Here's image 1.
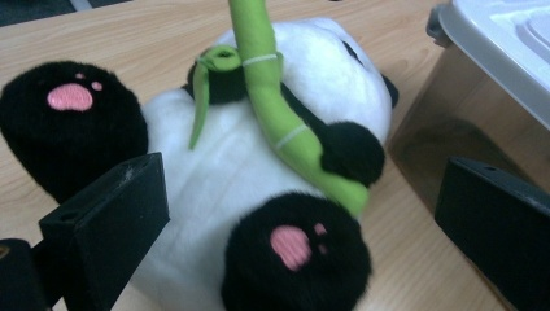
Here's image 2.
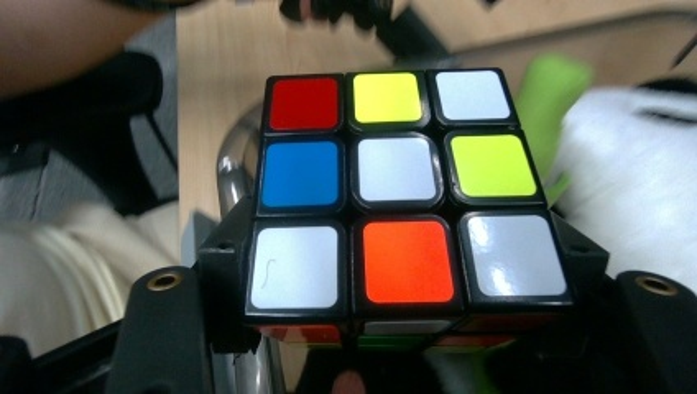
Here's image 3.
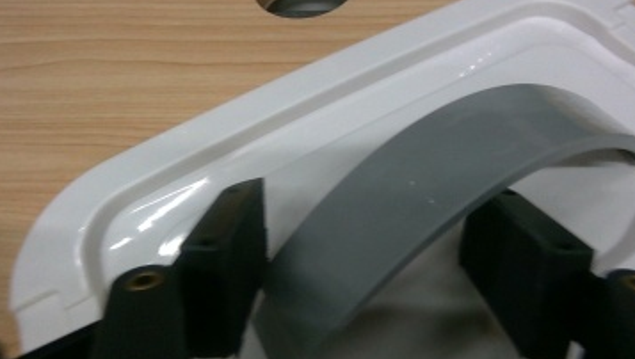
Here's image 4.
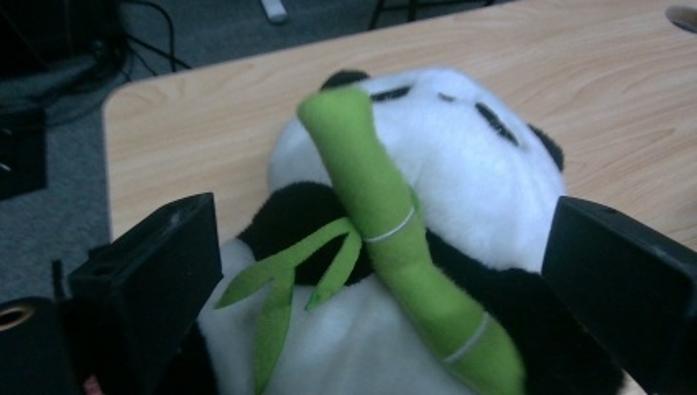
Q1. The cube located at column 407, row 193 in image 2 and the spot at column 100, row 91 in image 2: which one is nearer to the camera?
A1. the cube located at column 407, row 193 in image 2

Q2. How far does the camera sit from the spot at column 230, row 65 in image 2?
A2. 0.359 m

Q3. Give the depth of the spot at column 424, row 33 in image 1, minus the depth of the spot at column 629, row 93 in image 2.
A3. 0.232 m

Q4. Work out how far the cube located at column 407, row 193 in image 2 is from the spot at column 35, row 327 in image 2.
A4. 0.307 m

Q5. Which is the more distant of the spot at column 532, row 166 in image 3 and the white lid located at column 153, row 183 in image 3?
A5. the white lid located at column 153, row 183 in image 3

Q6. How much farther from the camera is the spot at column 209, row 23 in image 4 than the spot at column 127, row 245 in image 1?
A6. 1.239 m

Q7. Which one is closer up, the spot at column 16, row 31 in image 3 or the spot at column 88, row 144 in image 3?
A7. the spot at column 88, row 144 in image 3

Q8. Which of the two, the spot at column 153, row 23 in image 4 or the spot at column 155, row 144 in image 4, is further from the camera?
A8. the spot at column 153, row 23 in image 4

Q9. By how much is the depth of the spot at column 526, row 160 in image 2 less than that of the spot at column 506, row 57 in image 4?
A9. 0.240 m

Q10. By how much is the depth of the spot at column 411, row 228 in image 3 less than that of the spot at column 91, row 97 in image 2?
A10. 0.287 m

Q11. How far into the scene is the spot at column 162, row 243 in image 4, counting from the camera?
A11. 0.067 m

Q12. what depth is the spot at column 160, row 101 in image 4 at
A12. 0.276 m

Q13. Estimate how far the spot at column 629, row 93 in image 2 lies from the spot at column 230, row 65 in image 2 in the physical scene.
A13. 0.327 m

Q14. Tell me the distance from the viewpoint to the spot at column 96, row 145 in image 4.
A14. 1.040 m

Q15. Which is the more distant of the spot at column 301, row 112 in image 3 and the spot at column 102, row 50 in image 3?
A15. the spot at column 102, row 50 in image 3

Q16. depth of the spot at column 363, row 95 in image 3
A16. 0.152 m

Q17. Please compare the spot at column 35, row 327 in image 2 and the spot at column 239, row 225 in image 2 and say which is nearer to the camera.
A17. the spot at column 239, row 225 in image 2

